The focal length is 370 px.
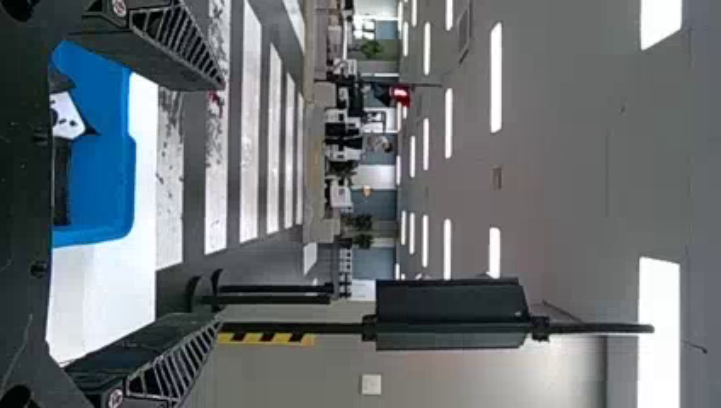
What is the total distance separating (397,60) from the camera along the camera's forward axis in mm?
11678

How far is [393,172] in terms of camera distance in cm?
1232.2

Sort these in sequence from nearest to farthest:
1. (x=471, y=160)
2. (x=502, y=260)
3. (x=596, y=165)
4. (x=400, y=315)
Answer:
(x=400, y=315) → (x=596, y=165) → (x=502, y=260) → (x=471, y=160)

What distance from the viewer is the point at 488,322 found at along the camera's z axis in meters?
1.648

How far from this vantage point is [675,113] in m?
1.846

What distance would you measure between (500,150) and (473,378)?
8.679 ft

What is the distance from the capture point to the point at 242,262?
3294mm

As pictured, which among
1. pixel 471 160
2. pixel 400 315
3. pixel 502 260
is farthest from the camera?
pixel 471 160

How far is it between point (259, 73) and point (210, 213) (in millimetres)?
1905

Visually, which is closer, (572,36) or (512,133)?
(572,36)

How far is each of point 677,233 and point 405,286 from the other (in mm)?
1399

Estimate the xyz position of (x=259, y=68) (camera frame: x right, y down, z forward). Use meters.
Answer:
(-1.056, -1.379, 3.793)

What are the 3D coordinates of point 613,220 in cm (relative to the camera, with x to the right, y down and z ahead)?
(158.4, 11.5, 230.0)

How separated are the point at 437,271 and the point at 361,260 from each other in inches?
209.71

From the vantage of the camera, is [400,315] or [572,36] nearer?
[400,315]

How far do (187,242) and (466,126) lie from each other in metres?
4.319

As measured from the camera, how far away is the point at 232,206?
303.3cm

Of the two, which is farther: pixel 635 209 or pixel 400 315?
pixel 635 209

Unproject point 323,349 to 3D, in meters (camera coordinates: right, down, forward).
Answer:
(-0.237, 0.933, 2.320)

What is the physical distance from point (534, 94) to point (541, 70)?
0.212m

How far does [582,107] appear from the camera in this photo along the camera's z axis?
262.6cm

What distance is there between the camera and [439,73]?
717.9 cm

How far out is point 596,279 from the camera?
8.066 feet
